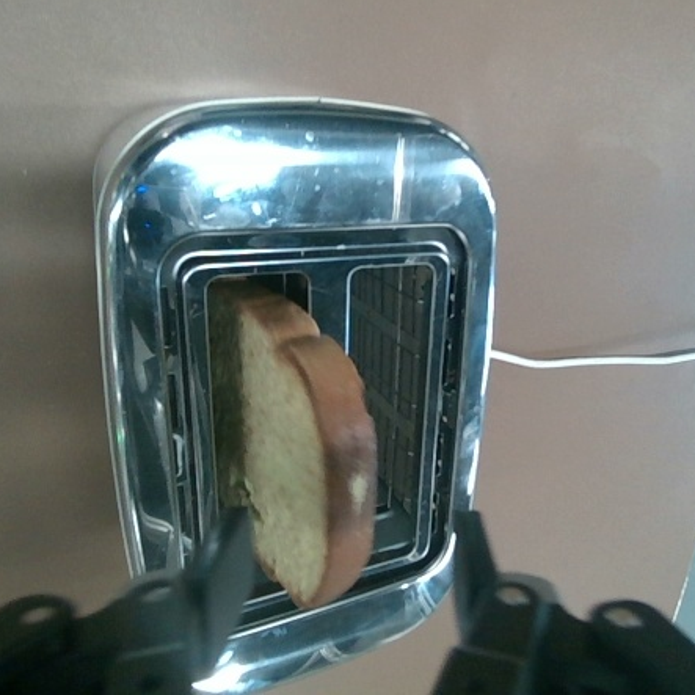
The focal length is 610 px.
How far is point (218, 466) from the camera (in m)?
0.231
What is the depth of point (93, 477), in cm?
38.9
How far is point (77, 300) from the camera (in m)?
0.355
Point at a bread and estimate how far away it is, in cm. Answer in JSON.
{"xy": [292, 421], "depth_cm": 20.0}
